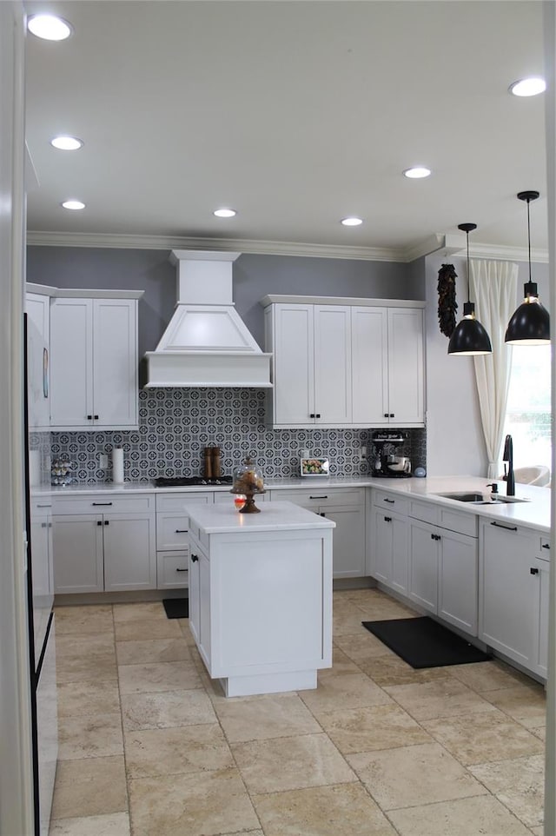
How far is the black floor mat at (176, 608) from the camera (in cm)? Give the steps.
Edge pixels: (162, 605), (188, 605)
Actual size ≈ 19.0 cm
Size in the image = 188 − 162 = 26 px
Focal length ≈ 710 px
Depth = focal length × actual size ÷ size in the image = 710 × 19.0 ÷ 26 = 518.8 cm
